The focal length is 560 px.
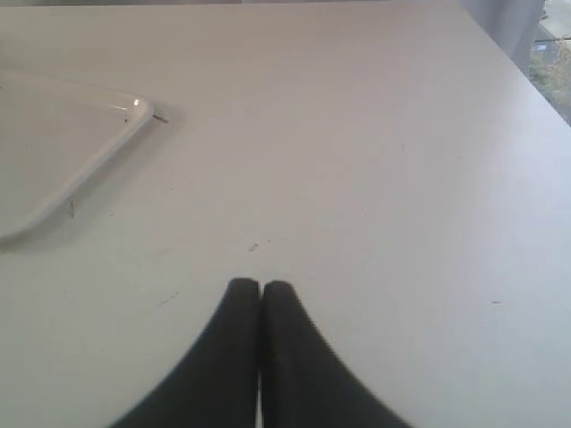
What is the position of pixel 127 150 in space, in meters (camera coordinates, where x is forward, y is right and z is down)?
(0.427, -0.122, -0.049)

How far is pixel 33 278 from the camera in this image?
32.8cm

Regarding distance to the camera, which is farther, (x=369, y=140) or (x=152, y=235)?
(x=369, y=140)

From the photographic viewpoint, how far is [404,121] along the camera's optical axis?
44.9cm

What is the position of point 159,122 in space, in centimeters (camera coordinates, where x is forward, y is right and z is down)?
(45.7, -10.4, -7.6)

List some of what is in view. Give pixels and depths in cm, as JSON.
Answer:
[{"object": "tray", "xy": [1, 145], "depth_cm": 43.4}]

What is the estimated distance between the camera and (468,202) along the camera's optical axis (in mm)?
373

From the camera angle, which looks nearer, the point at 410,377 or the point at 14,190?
the point at 410,377

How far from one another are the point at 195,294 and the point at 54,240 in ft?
0.34

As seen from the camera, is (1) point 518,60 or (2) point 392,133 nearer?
(2) point 392,133

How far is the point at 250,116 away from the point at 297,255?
0.544 ft

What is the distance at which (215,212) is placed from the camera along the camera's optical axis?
1.212 feet

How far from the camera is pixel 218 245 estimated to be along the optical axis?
34.5cm

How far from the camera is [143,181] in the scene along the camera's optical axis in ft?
1.30

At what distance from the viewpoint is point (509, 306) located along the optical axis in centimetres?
30.8

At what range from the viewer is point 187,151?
16.68 inches

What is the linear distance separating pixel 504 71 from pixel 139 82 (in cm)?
33.4

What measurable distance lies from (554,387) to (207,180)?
0.24 metres
